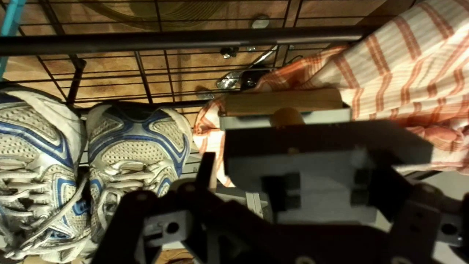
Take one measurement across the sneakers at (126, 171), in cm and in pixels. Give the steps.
Physical size: about 9.3 cm
Opposite edges: (89, 173), (182, 170)
Size in pixels = sqrt((182 - 89)^2 + (173 - 170)^2) = 93 px
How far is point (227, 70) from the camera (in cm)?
63.5
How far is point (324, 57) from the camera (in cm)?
24.5
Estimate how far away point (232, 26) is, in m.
0.550
